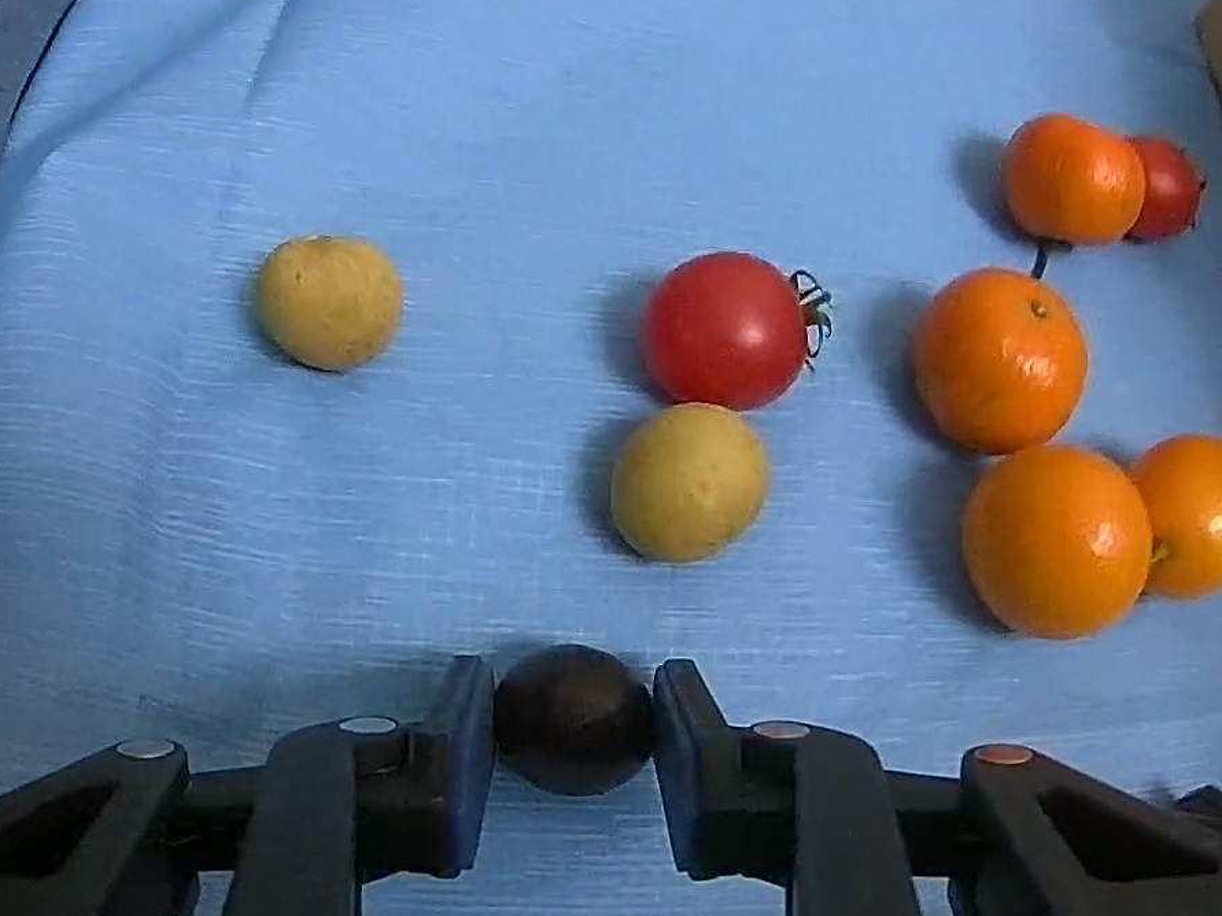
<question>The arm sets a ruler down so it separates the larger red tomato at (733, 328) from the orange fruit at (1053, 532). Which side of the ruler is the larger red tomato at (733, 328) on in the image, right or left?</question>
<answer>Left.</answer>
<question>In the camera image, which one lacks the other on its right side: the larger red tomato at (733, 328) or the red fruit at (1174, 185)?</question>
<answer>The red fruit.</answer>
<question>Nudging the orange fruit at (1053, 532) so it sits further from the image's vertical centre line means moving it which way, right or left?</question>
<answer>Right.</answer>
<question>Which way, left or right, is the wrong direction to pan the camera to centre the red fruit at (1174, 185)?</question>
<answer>Left.</answer>
